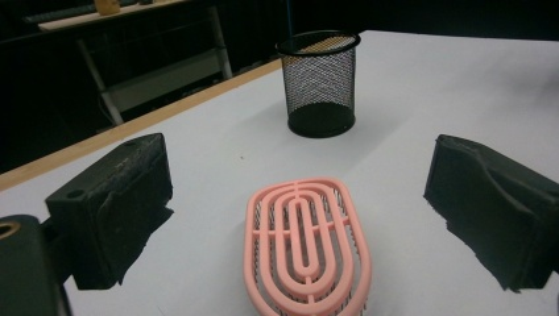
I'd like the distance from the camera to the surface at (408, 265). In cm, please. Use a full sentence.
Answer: The range from the camera to the surface at (408, 265) is 19.0cm.
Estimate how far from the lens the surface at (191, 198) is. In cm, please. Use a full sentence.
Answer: Measured from the camera, the surface at (191, 198) is 27.5cm away.
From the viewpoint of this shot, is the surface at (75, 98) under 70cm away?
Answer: nope
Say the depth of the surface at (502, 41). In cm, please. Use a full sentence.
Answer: The surface at (502, 41) has a depth from the camera of 53.6cm.
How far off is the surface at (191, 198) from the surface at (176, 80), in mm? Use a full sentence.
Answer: distance from the surface at (176, 80) to the surface at (191, 198) is roughly 1675mm
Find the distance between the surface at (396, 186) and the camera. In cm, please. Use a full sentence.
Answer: Measured from the camera, the surface at (396, 186) is 25.2cm away.
